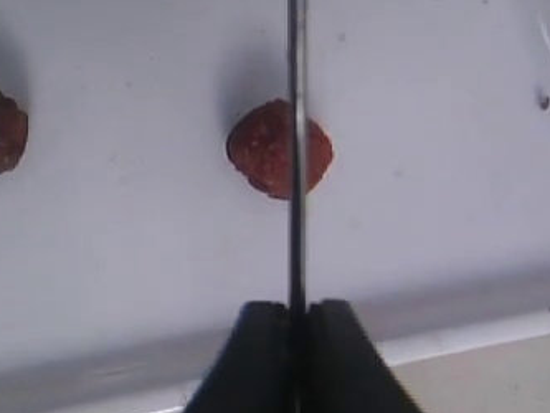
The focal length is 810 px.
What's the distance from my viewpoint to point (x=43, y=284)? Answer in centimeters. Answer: About 22.4 cm
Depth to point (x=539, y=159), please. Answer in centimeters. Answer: About 25.1 cm
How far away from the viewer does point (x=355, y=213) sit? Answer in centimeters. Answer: About 23.9 cm
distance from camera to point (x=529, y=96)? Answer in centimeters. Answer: About 25.7 cm
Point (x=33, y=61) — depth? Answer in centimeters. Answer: About 24.2 cm
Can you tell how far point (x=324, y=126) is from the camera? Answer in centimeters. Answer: About 24.6 cm
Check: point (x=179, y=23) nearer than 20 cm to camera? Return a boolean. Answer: False
